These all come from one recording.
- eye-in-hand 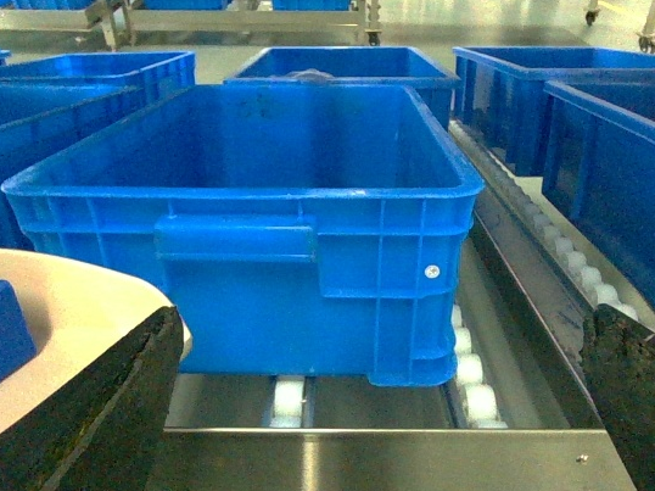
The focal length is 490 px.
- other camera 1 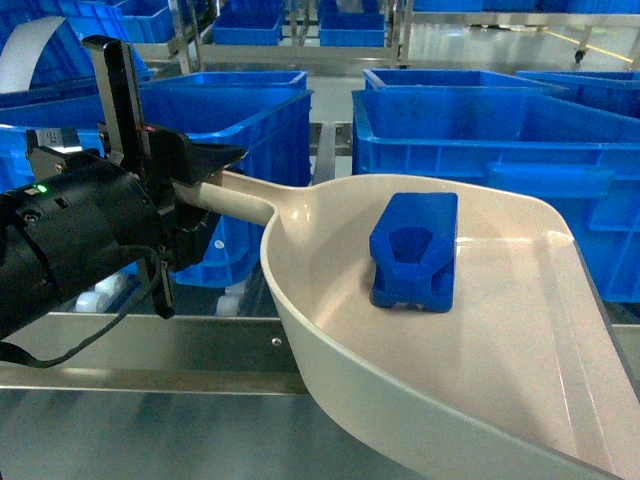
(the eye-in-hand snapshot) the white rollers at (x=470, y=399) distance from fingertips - 31.4 cm
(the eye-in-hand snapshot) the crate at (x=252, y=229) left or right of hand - Left
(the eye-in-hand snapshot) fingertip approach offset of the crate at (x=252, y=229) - 18.4 cm
